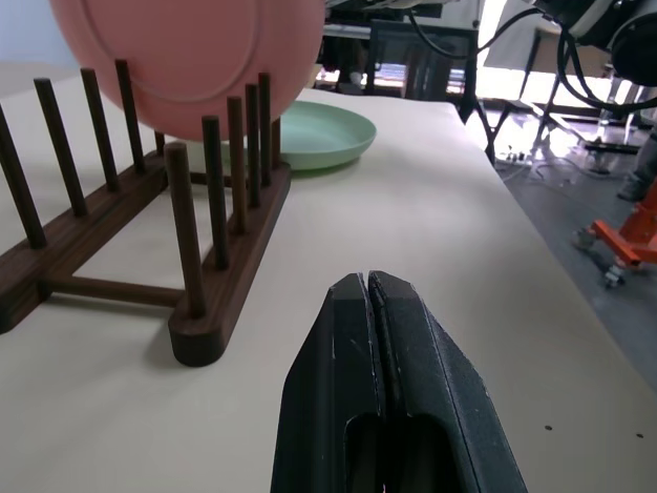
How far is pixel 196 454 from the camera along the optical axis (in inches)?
5.85

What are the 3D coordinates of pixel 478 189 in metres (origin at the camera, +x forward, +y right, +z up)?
(0.389, 0.141, 0.053)

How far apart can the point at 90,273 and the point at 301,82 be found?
0.598 ft

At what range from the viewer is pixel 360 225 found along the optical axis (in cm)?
30.9

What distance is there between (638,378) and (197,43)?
0.320 m

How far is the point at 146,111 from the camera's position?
1.006 ft

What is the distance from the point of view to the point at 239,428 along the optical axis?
15.9 centimetres

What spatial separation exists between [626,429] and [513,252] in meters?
0.142

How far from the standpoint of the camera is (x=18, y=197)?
20.6 cm

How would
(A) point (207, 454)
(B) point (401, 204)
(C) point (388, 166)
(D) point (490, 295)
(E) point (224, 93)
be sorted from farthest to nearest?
(C) point (388, 166)
(B) point (401, 204)
(E) point (224, 93)
(D) point (490, 295)
(A) point (207, 454)

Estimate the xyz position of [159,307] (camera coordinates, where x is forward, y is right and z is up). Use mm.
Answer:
(216, -89, -32)

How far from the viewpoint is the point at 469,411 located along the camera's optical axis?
6.2 cm

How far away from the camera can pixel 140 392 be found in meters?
0.171

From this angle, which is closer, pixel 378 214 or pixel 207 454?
pixel 207 454

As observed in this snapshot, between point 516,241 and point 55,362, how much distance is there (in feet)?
0.971

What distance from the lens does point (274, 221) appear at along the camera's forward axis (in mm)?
295

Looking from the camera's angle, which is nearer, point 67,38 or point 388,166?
point 67,38

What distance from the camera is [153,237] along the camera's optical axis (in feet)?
0.903

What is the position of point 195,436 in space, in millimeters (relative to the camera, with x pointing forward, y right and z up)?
(155, -50, -72)

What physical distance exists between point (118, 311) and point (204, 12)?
0.195m

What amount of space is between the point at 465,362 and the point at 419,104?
2.207ft

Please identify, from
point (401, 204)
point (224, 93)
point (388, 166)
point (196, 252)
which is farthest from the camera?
point (388, 166)

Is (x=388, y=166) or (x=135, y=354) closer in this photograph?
(x=135, y=354)
